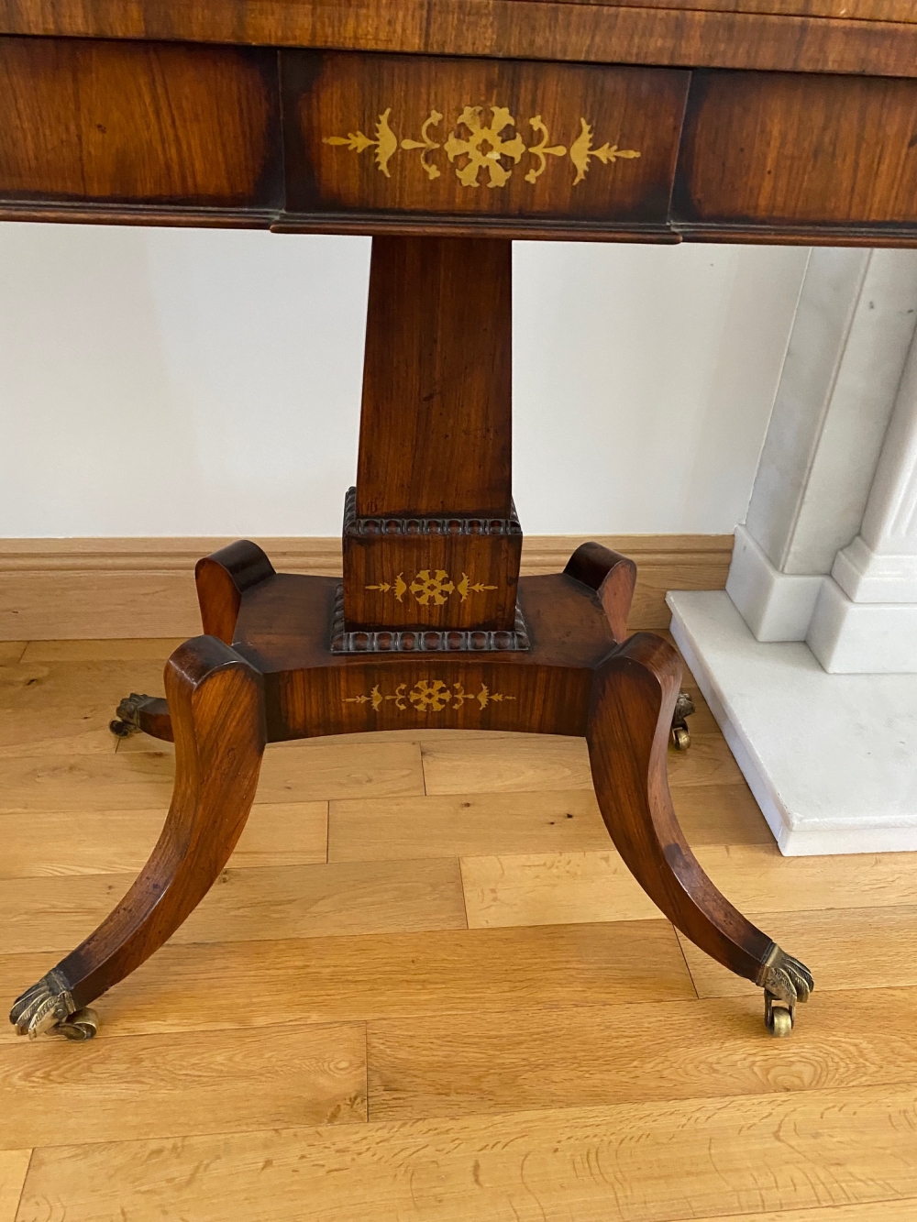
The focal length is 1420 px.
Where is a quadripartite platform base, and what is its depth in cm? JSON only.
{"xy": [407, 689], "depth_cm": 132.1}
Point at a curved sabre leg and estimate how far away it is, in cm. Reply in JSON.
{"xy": [182, 839], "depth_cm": 127.7}
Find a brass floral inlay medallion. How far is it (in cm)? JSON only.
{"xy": [482, 146], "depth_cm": 95.0}
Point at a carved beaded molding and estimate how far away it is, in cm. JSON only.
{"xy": [425, 637], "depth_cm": 131.2}
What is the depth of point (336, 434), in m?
1.70
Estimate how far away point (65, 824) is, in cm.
152.3
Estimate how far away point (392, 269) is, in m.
1.14
